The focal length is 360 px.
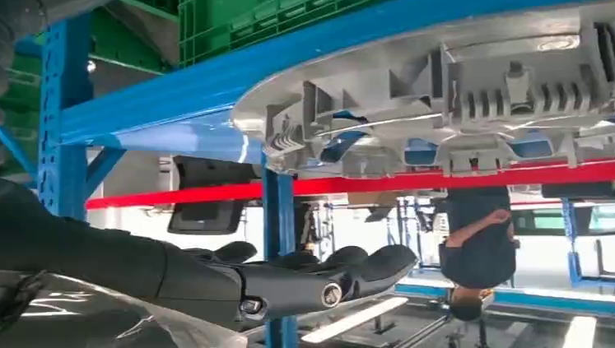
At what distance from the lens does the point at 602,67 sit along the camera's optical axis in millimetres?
167

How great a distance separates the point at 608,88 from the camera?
16.7 centimetres

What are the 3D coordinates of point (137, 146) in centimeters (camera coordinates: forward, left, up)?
(42.2, 20.5, 3.3)

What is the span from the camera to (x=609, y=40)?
0.559 feet

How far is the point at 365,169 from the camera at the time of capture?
467 mm

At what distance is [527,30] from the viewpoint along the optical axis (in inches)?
6.81

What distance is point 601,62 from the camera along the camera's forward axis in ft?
0.552

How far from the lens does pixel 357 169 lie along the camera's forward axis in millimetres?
465

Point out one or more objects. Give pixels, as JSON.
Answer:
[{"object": "person", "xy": [477, 250]}]

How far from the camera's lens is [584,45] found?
0.173 metres
